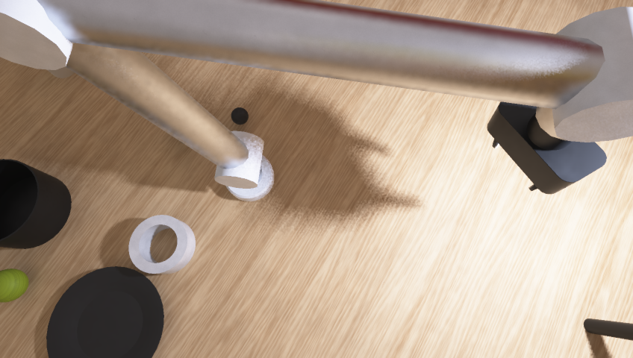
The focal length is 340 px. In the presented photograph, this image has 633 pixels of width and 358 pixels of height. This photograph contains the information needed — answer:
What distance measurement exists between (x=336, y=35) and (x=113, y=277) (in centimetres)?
67.5

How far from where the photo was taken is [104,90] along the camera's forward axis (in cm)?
38.0

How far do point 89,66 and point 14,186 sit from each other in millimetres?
623

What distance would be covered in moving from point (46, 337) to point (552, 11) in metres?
1.391

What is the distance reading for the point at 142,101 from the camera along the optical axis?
403mm

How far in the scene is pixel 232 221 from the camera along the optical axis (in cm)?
73.8

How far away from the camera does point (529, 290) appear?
696mm

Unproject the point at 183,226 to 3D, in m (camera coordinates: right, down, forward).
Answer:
(-0.268, 0.095, 0.686)

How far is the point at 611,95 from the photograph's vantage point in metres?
0.269

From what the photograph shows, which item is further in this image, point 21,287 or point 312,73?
point 21,287

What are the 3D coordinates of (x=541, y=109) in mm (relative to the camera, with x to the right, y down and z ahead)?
(242, -75, 367)

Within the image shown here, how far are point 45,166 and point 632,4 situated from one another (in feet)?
5.034

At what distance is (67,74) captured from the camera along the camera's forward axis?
83.8cm

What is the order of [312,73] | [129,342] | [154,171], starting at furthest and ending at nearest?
[154,171], [129,342], [312,73]

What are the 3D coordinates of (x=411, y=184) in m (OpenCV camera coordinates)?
(0.213, 0.013, 0.763)

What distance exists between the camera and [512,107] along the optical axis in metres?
0.437

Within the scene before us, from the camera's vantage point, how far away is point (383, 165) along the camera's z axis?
77.6 cm

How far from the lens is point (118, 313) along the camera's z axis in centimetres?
67.8

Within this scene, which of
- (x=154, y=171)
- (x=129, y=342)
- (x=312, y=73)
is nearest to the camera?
(x=312, y=73)

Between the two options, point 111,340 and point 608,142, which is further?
point 608,142

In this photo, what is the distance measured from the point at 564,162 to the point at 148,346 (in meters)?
0.745

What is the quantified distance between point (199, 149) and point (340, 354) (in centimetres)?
46.8

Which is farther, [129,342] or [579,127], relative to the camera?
[129,342]
